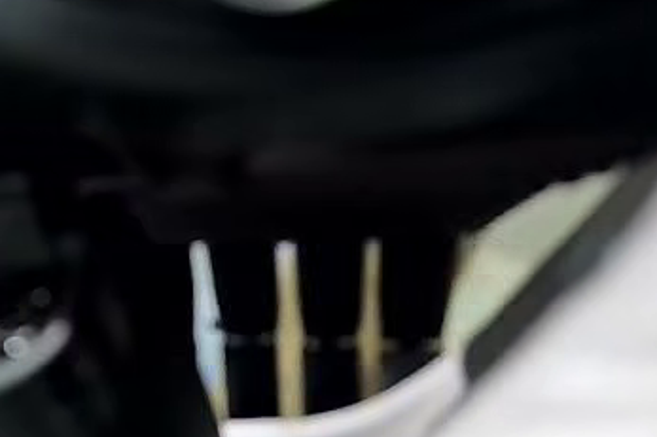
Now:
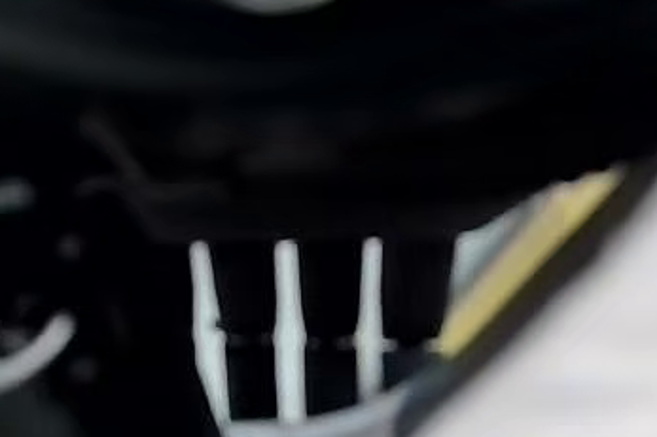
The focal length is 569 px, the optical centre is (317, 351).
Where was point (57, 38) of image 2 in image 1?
on the gripper
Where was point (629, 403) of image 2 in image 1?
moved
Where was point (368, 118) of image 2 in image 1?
on the gripper
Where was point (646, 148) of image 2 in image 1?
on the gripper
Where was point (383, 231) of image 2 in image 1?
on the gripper
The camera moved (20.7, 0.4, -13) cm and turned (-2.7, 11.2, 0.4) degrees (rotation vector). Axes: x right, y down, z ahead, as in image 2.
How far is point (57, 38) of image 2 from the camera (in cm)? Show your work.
Same point in image 1: it moves with the camera, so can't triangulate
Depth by eye: about 4.5 cm
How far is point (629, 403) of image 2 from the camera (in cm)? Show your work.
Same point in image 1: it moved, so can't triangulate
Depth by eye: about 5.5 cm
